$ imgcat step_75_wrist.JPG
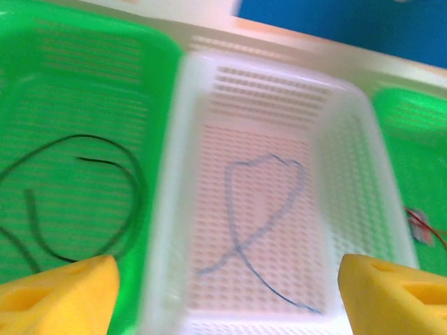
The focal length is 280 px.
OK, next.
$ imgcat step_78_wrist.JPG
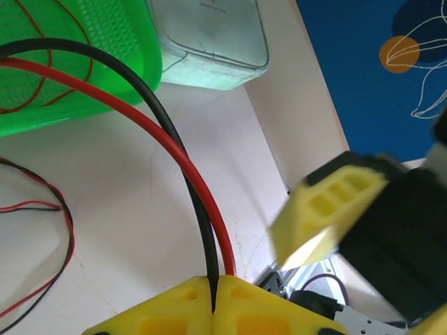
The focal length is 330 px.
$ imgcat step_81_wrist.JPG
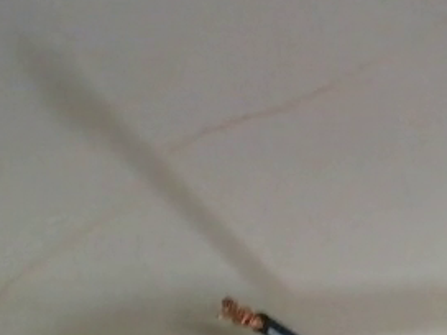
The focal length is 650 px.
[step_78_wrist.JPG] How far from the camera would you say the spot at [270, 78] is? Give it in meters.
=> 0.724 m
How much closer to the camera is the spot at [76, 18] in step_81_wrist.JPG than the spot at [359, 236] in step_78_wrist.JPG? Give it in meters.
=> 0.097 m
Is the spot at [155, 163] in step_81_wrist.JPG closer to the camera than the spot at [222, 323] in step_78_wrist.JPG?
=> no
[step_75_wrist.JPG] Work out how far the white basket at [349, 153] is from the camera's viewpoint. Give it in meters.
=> 0.378 m
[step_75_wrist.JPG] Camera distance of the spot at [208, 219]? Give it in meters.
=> 0.354 m
